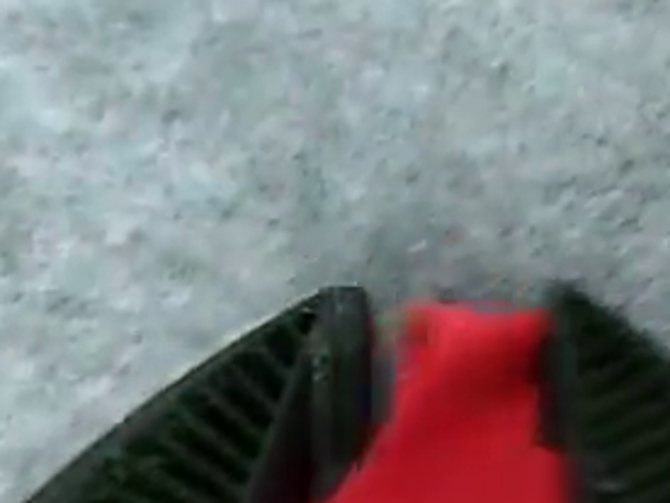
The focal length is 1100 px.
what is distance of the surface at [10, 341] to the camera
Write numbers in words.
one hundred twenty-nine millimetres
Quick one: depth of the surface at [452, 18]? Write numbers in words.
one hundred twenty-two millimetres
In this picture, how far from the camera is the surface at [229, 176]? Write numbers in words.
one hundred twenty-five millimetres
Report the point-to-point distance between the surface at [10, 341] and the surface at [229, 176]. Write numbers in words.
thirty-one millimetres
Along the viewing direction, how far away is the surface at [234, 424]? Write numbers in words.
one hundred nine millimetres
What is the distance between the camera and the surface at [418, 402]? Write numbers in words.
one hundred twenty-seven millimetres
